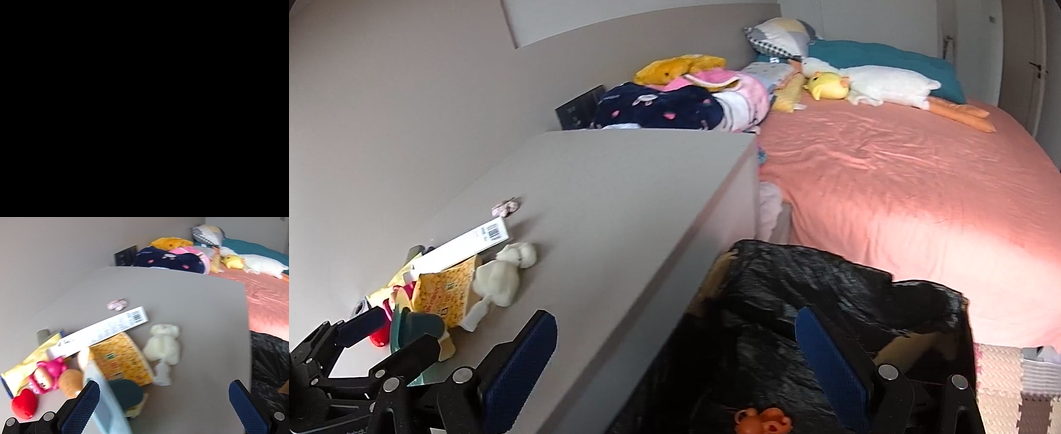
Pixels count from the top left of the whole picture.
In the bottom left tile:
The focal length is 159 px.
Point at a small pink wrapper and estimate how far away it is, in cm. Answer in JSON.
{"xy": [117, 304], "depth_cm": 30.2}
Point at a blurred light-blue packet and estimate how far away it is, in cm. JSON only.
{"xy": [113, 424], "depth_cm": 10.8}
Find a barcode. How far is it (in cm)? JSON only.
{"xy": [135, 317], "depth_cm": 24.6}
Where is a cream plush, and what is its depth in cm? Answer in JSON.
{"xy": [163, 344], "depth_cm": 20.1}
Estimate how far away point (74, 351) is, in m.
0.196
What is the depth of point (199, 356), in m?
0.222
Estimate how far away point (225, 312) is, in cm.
29.8
